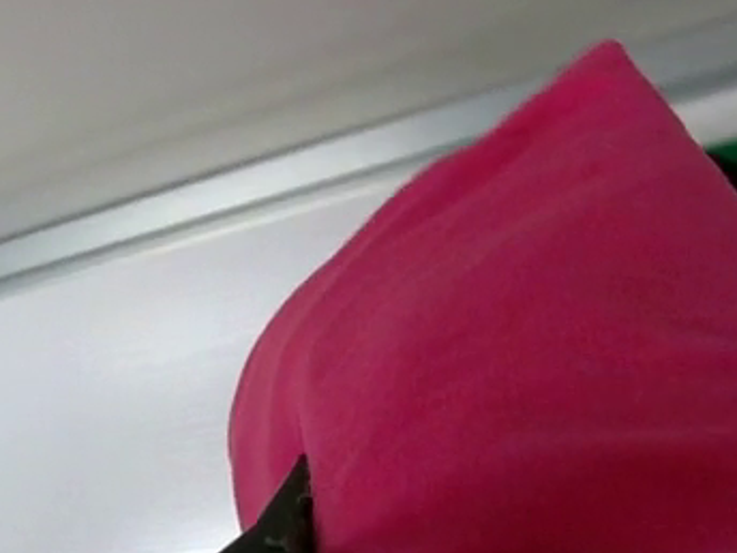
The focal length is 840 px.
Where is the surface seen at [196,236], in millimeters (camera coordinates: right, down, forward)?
(-91, -20, 452)

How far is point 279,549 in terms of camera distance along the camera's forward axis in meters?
0.096

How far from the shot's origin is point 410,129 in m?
0.421

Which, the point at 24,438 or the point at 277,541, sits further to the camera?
the point at 24,438

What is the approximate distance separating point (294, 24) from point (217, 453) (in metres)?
0.208

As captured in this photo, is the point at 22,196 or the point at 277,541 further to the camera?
the point at 22,196

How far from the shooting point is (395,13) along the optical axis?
1.261 feet

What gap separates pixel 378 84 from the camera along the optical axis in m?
0.421

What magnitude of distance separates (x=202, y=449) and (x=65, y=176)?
163 mm

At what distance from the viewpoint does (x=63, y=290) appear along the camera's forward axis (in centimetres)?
47.3

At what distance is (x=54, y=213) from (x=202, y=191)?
0.094m

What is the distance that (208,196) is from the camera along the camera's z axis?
454 mm

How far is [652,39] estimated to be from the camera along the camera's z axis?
15.37 inches

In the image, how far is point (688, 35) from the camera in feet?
1.266

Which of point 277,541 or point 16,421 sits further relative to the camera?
point 16,421

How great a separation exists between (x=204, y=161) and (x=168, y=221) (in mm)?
38

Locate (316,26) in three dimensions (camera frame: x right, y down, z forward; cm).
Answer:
(-2.3, -11.0, 38.6)

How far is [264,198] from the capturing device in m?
0.443

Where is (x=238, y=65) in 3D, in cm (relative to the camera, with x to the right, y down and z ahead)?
(-6.0, -9.7, 40.1)

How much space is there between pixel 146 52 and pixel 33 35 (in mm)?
48

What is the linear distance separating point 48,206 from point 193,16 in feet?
0.551
